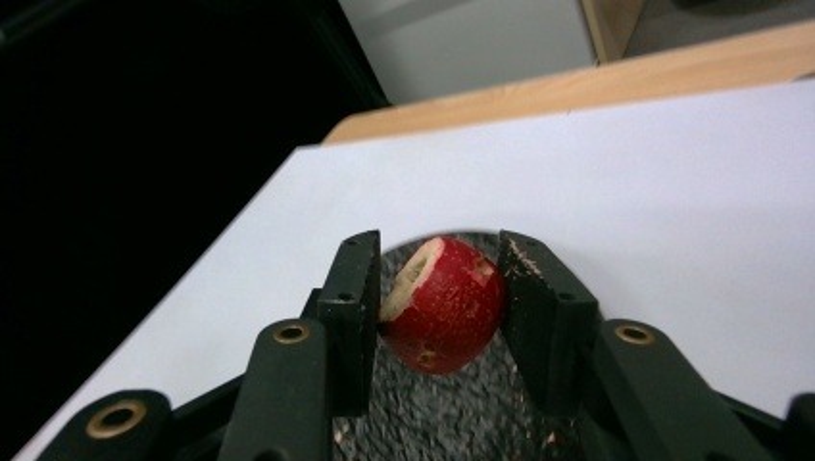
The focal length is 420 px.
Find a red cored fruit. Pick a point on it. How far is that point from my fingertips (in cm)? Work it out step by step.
Where the fingertips would meet: at (439, 254), depth: about 11.2 cm
Red cored fruit: at (443, 306), depth: about 8.7 cm
Forward = object depth - fingertip depth = 8.7 - 11.2 = -2.5 cm
Right of the fingertips: about -0.1 cm
Down from the fingertips: about 0.9 cm
Distance = sqrt(forward^2 + right^2 + down^2) = sqrt((-2.5)^2 + (-0.1)^2 + 0.9^2) = 2.7 cm
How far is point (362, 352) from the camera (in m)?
0.074
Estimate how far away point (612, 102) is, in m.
0.329
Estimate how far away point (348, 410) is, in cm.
7.5
